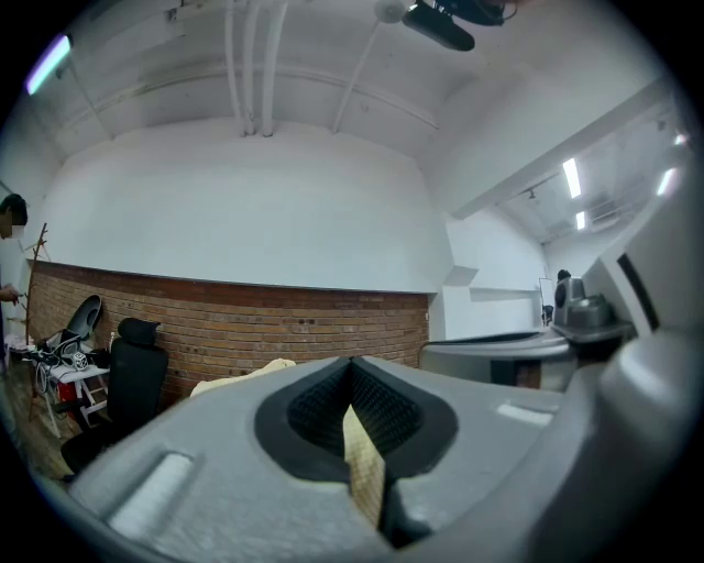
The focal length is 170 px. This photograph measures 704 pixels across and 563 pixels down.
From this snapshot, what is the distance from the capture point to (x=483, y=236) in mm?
1934

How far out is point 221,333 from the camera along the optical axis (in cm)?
90.1

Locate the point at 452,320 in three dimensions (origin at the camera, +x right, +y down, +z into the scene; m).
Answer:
(0.908, 0.384, 1.337)

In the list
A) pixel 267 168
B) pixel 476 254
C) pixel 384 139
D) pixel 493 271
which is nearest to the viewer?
pixel 267 168

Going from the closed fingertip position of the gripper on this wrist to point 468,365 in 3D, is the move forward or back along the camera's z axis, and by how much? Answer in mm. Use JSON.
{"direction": "back", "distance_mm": 27}

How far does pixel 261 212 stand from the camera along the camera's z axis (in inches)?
40.40

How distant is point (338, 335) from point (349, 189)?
3.904 feet

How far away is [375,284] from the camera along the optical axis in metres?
1.22

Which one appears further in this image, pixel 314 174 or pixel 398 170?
pixel 398 170

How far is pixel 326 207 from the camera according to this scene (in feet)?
3.95

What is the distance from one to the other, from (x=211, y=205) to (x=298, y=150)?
877mm

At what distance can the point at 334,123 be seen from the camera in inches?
52.22

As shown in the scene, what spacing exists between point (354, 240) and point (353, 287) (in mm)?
361

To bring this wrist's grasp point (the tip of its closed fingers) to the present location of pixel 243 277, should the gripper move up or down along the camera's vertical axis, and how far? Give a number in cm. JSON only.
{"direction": "up", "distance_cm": 5.5}

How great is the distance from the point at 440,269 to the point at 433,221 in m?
0.49

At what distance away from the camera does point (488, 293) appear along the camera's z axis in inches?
73.74

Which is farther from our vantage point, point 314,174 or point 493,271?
point 493,271

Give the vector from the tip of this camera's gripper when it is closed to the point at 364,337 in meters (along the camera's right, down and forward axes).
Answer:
(0.092, 0.403, 1.125)

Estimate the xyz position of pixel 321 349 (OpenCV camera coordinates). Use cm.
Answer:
(-21.1, 50.4, 111.1)

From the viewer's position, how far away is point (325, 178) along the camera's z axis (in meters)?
1.26

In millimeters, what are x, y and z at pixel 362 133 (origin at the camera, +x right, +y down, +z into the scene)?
(120, -1611, 1502)

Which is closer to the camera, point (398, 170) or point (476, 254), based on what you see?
point (476, 254)

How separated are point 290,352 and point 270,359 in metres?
0.15

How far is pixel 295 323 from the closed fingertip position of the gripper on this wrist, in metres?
1.08

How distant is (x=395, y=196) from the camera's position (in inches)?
58.74

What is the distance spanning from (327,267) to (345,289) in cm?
19.8

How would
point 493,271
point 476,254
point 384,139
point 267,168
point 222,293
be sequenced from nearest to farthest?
point 222,293
point 267,168
point 476,254
point 384,139
point 493,271
